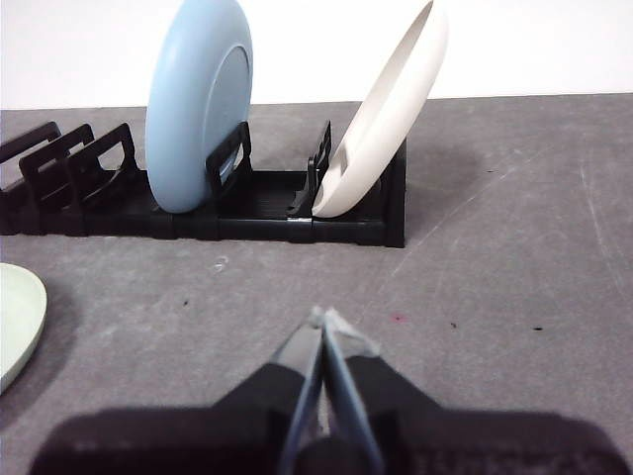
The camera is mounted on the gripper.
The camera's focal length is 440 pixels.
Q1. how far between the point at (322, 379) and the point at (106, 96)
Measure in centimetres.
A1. approximately 82.9 centimetres

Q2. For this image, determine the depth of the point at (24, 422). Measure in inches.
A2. approximately 10.2 inches

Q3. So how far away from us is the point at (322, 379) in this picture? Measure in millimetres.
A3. approximately 121 millimetres

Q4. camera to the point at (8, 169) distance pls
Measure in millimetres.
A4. approximately 585 millimetres

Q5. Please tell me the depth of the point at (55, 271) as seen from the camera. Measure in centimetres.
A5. approximately 38.6 centimetres

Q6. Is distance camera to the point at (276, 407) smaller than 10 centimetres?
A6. yes

